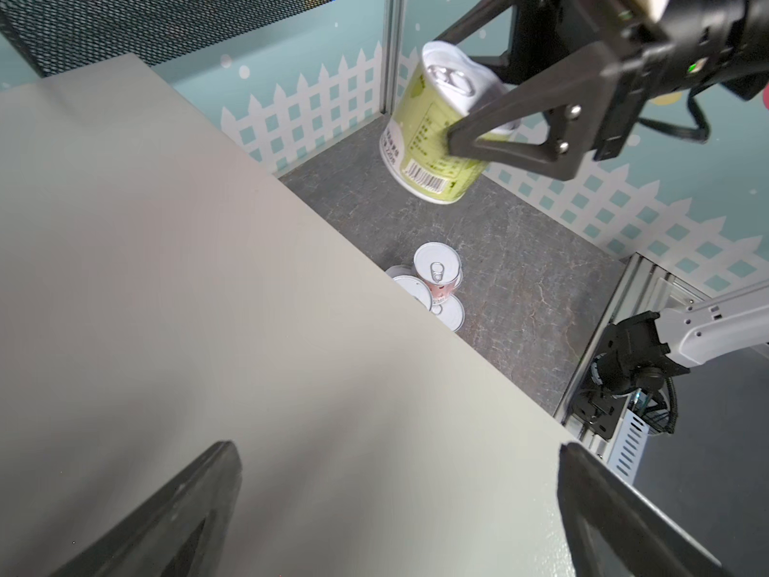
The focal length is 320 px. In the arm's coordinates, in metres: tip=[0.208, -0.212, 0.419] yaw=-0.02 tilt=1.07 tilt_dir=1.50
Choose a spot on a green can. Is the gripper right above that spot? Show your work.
Green can: at (452, 82)
Going straight down, the gripper lands at: (380, 482)
Error right in the picture ≈ 0.034 m
Error up in the picture ≈ 0.183 m
Picture right, in the arm's axes = (cos(yaw), sin(yaw)) = (cos(-0.02), sin(-0.02)) = (1.000, -0.020)
Picture up, in the arm's axes = (-sin(yaw), cos(yaw)) = (0.020, 1.000)
Move = error right × picture right + error up × picture up = 0.034 × (1.000, -0.020) + 0.183 × (0.020, 1.000) = (0.038, 0.182) m
Target = tip + move = (0.208, -0.212) + (0.038, 0.182) = (0.246, -0.030) m
Distance to move = √(0.038² + 0.182²) = 0.186 m
Lined up (within 0.02 m)? 0.186 ≥ 0.02, so no
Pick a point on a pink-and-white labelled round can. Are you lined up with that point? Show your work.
Pink-and-white labelled round can: at (439, 267)
Going straight down, the gripper lands at: (380, 482)
Error right in the picture ≈ 0.098 m
Error up in the picture ≈ 0.282 m
Picture right, in the arm's axes = (cos(yaw), sin(yaw)) = (cos(-0.02), sin(-0.02)) = (1.000, -0.020)
Picture up, in the arm's axes = (-sin(yaw), cos(yaw)) = (0.020, 1.000)
Move = error right × picture right + error up × picture up = 0.098 × (1.000, -0.020) + 0.282 × (0.020, 1.000) = (0.104, 0.280) m
Target = tip + move = (0.208, -0.212) + (0.104, 0.280) = (0.312, 0.068) m
Distance to move = √(0.104² + 0.280²) = 0.299 m
Lined up (within 0.02 m)? 0.299 ≥ 0.02, so no
